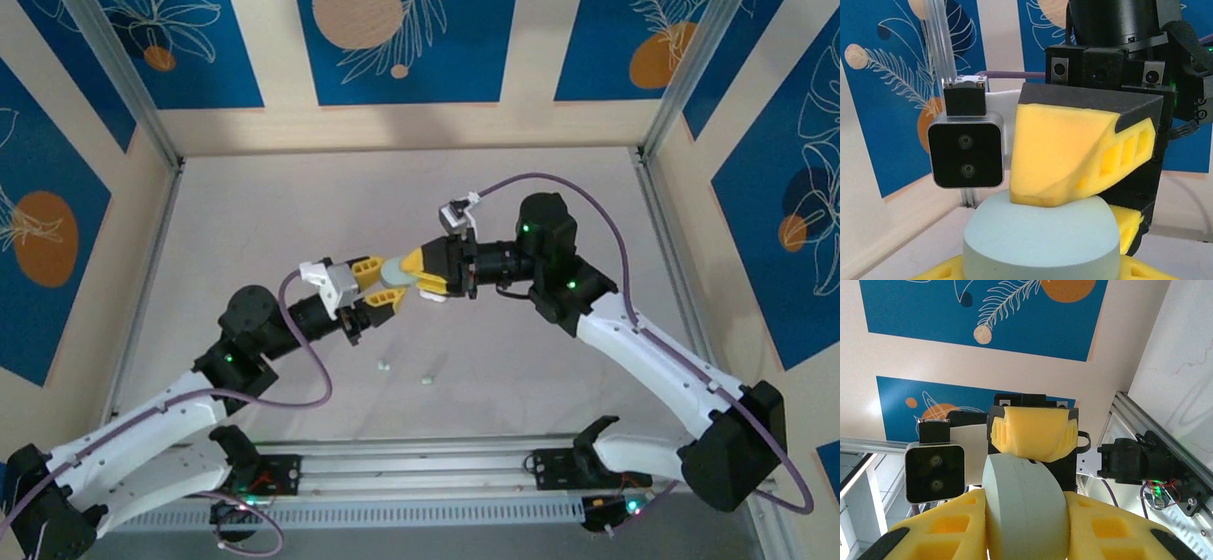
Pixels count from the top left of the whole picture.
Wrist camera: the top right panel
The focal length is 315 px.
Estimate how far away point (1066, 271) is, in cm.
6.2
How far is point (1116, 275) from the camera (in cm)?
7.1
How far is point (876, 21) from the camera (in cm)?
67.5
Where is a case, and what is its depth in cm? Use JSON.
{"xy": [1037, 264], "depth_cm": 6.3}
